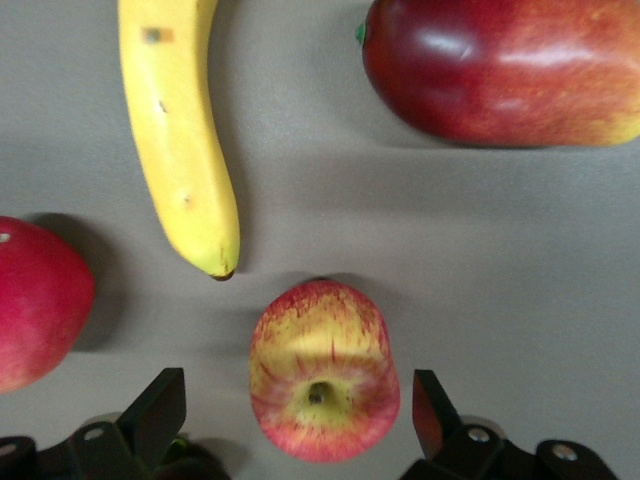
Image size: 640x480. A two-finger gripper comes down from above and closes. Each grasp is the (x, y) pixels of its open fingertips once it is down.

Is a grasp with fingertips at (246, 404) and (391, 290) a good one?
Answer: Yes

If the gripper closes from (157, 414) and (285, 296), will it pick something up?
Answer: No

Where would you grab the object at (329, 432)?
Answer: [[232, 354], [417, 361]]

